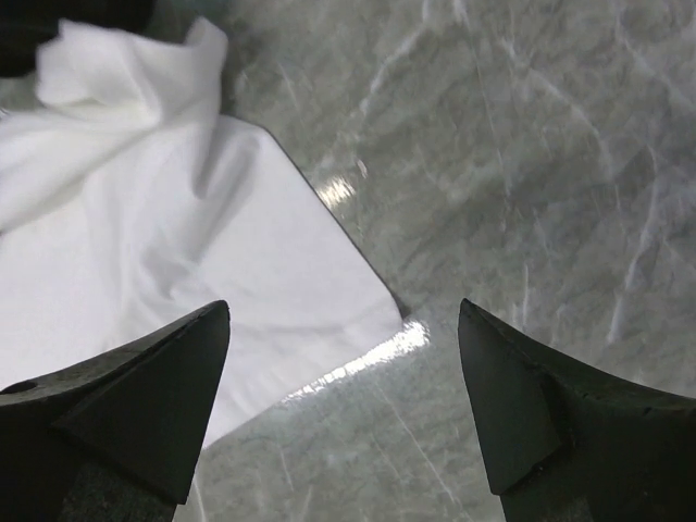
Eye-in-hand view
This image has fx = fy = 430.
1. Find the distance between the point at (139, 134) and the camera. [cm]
21.9cm.
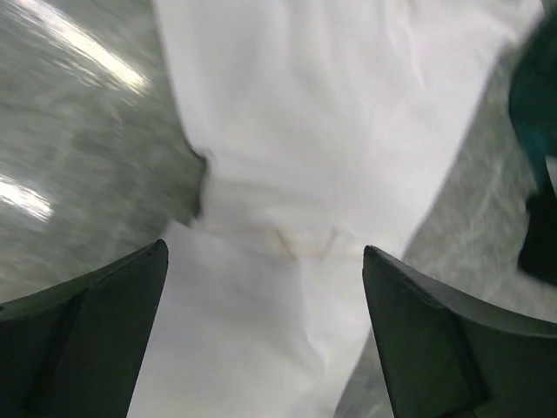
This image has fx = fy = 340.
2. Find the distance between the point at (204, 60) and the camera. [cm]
21.7cm.
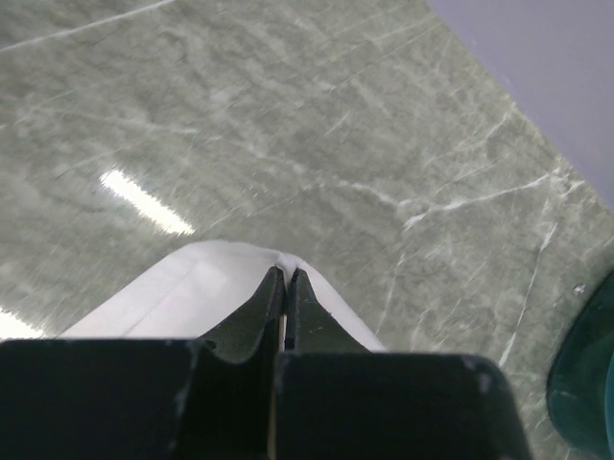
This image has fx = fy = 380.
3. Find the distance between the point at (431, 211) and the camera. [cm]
30.0cm.
